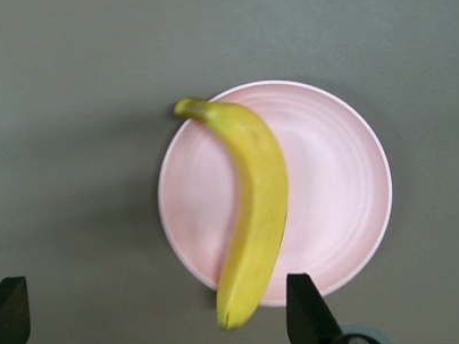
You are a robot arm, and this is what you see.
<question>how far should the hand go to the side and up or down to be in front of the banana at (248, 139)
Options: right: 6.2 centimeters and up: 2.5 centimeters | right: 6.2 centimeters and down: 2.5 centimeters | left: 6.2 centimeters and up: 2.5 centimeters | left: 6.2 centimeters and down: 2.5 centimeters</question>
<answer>right: 6.2 centimeters and up: 2.5 centimeters</answer>
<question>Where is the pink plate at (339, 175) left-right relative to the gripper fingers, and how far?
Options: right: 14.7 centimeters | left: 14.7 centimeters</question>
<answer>right: 14.7 centimeters</answer>
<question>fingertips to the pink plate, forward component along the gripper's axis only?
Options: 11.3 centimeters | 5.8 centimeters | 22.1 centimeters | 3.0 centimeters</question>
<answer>22.1 centimeters</answer>
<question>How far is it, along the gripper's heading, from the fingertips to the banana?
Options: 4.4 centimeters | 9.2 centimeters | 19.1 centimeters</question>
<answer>19.1 centimeters</answer>
